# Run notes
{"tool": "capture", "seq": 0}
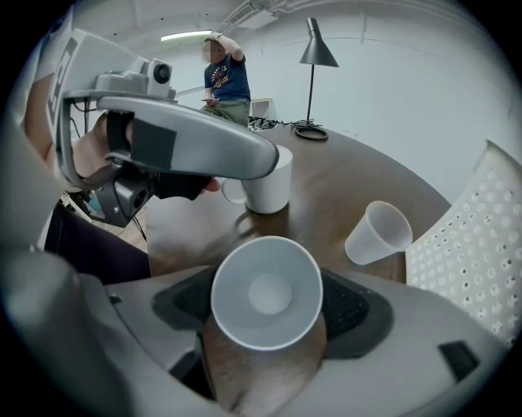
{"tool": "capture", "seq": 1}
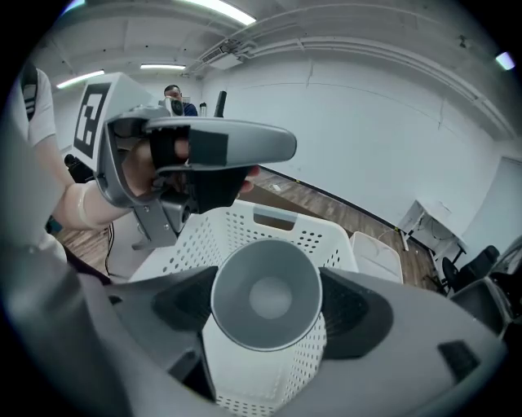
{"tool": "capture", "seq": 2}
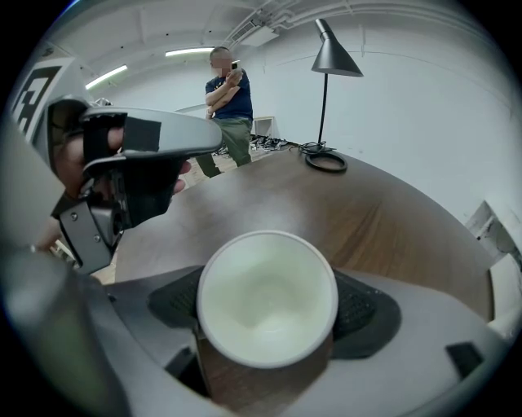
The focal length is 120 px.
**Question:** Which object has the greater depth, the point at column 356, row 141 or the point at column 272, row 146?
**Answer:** the point at column 272, row 146

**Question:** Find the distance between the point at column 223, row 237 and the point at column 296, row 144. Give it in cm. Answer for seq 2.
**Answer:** 327.7 centimeters

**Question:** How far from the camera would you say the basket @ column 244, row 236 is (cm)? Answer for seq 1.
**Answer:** 25.7 centimeters

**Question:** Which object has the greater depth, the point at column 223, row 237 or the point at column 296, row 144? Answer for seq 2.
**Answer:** the point at column 296, row 144

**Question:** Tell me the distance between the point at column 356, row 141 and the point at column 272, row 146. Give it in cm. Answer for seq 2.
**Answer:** 186.5 centimeters

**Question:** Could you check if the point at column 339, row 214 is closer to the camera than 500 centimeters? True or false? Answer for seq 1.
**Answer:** true

